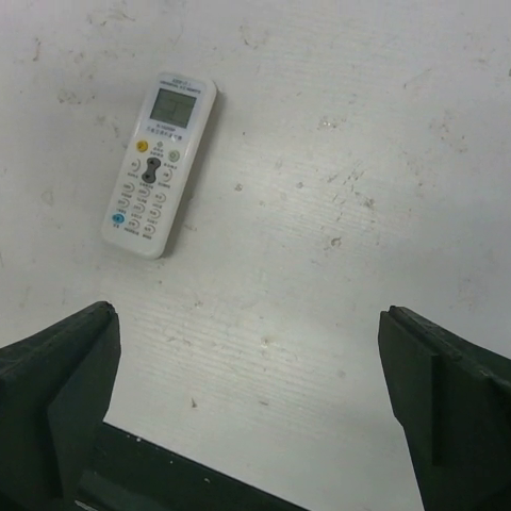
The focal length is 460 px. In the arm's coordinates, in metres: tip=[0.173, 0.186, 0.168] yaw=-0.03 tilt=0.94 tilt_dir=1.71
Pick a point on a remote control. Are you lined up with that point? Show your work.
Remote control: at (159, 159)
Going straight down, the gripper lands at: (309, 292)
Gap right in the image ≈ -0.100 m
Gap up in the image ≈ 0.092 m
Image right, in the arm's axes = (cos(yaw), sin(yaw)) = (cos(-0.03), sin(-0.03)) = (1.000, -0.030)
Image up, in the arm's axes = (-sin(yaw), cos(yaw)) = (0.030, 1.000)
Move = gap right * image right + gap up * image up = -0.100 * (1.000, -0.030) + 0.092 * (0.030, 1.000) = (-0.097, 0.095) m
Goal = tip + move = (0.173, 0.186) + (-0.097, 0.095) = (0.076, 0.281) m
Distance to move = sqrt((-0.097)^2 + 0.095^2) = 0.136 m
Lined up (within 0.02 m)? 0.136 >= 0.02, so no
